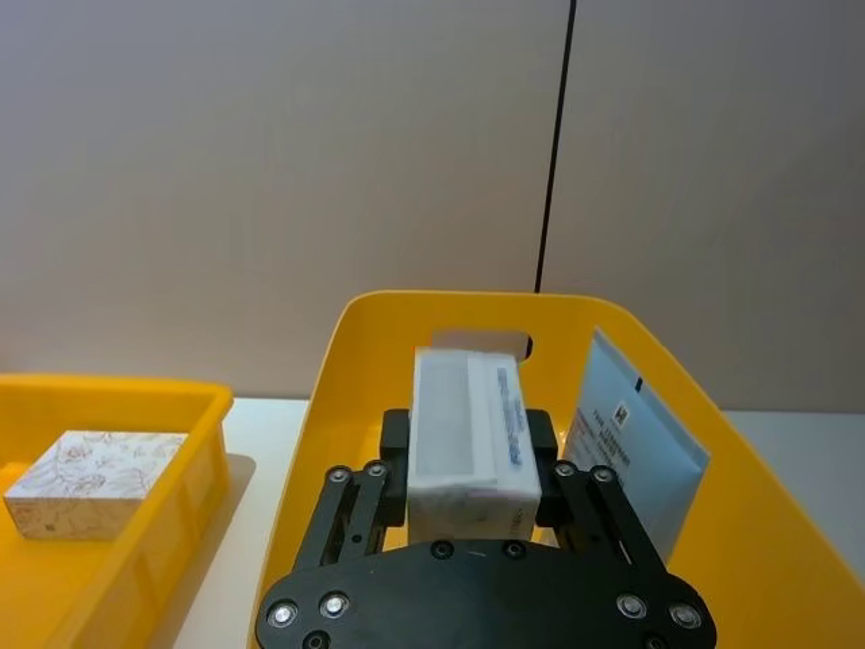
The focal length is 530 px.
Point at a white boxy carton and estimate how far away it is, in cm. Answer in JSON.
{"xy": [466, 438], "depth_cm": 15.2}
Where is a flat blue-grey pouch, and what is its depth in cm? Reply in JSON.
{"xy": [634, 448], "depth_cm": 17.6}
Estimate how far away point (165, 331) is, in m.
0.438
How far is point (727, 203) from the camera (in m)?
0.394
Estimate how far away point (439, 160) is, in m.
0.380
